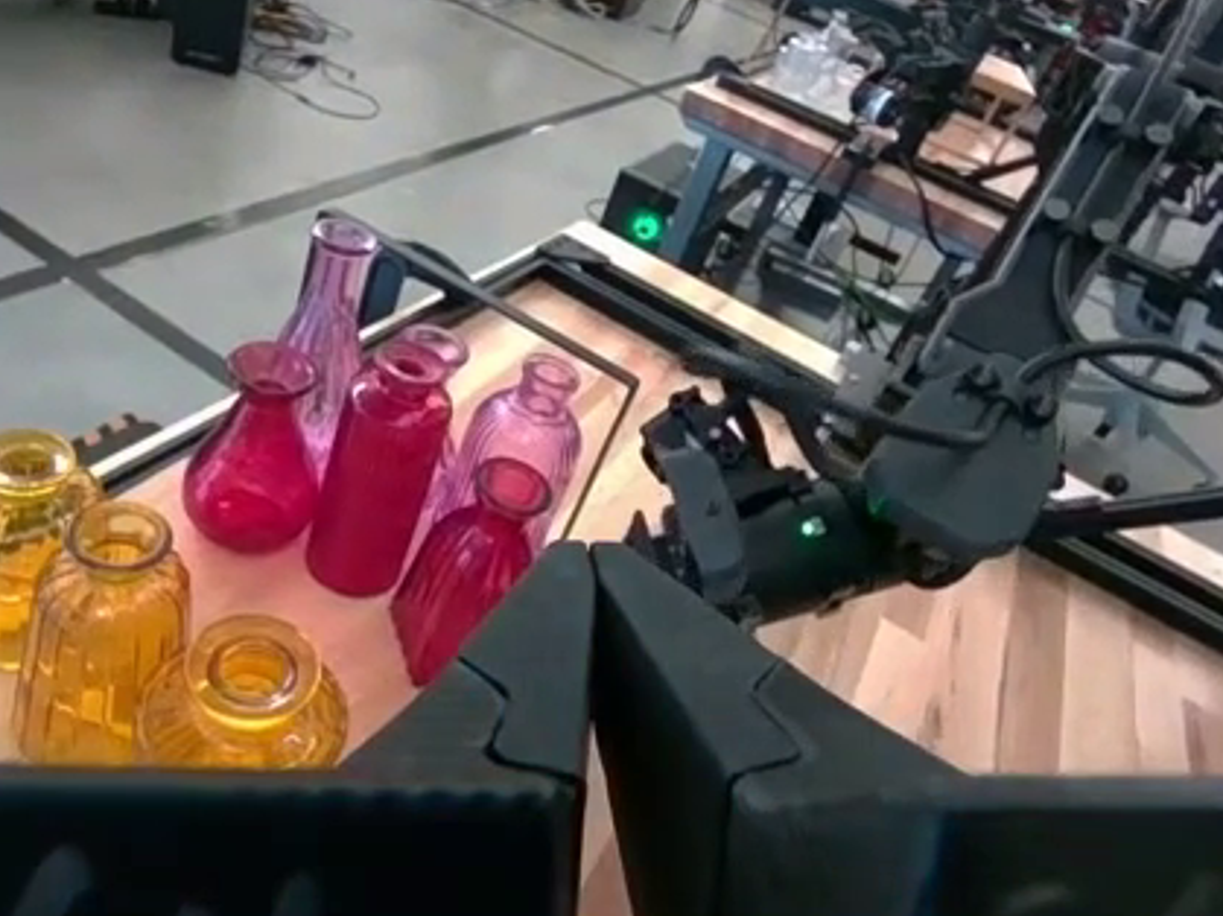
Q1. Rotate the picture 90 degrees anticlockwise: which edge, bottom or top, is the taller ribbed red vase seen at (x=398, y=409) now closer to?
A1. bottom

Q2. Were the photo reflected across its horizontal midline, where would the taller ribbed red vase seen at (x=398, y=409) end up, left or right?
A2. left

